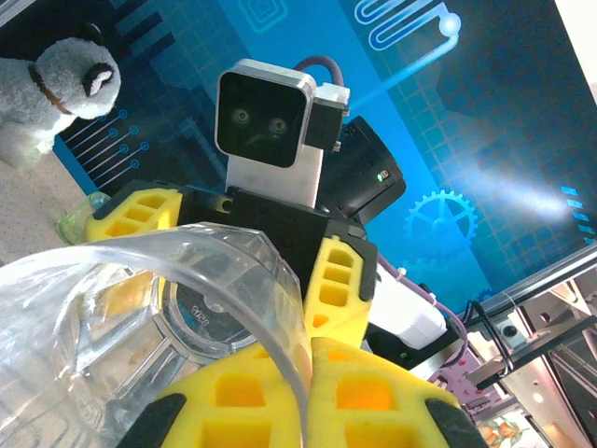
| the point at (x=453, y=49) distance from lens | 0.681 m. |
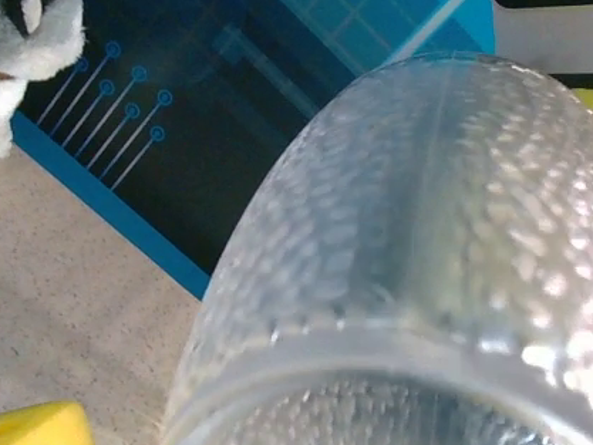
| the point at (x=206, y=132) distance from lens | 0.643 m. |
